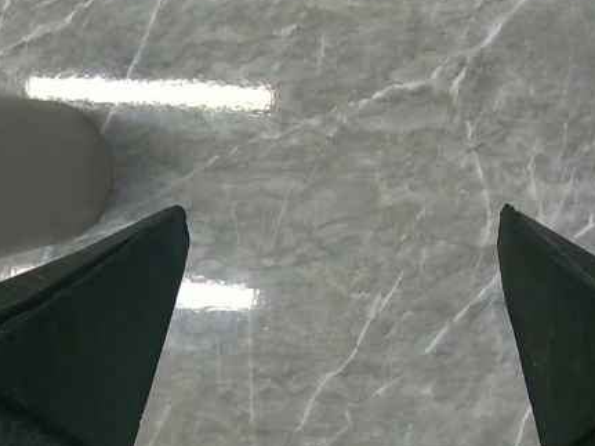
the grey cup at 3,171 less than 50 cm from the end effector fingertips
Reply YES or NO.
Answer:
YES
